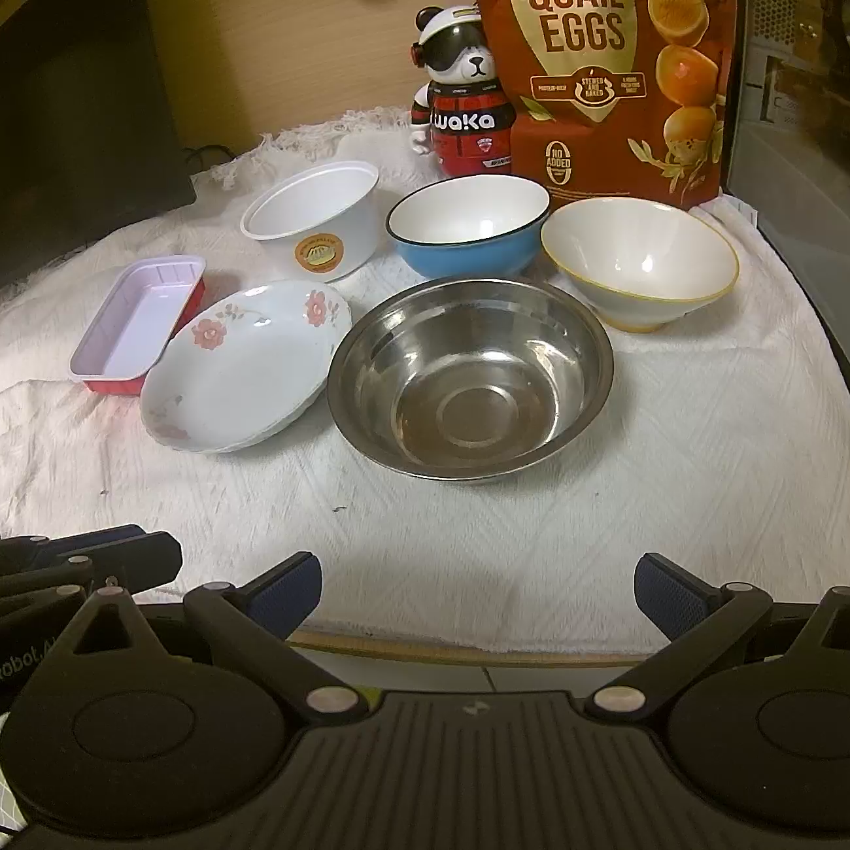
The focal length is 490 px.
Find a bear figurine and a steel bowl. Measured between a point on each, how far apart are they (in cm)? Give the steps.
Bear figurine: pixel (461, 116), depth ≈ 40.4 cm
Steel bowl: pixel (465, 379), depth ≈ 34.3 cm
Gap across the image ≈ 27.4 cm
Depth gap = 40.4 - 34.3 = 6.1 cm
Straight-line distance = √(gap across the image² + depth gap²) = √(27.4² + 6.1²) = 28.1 cm
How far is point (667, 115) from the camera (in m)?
0.374
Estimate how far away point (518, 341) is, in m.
0.337
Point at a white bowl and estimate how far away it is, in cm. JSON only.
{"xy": [643, 263], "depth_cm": 37.5}
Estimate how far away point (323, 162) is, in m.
0.518
